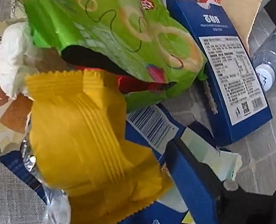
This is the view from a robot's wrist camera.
Q: what is distance of the yellow wrapper at [88, 143] to the camera
A: 71mm
Q: Could you work out the distance between the crumpled white tissue at [12, 53] and the green chip bag at [109, 19]?
A: 58mm
Q: Distance of the blue box at [233, 72] from the lens?
A: 214mm
Q: How far away does the crumpled white tissue at [12, 53] sit from the point where this was shot?
A: 96mm
Q: How far does the yellow wrapper at [88, 143] sit from the blue box at [233, 72]?
A: 193mm
Q: Need to know if the green chip bag at [109, 19] is further from the camera than point [116, 155].
A: yep
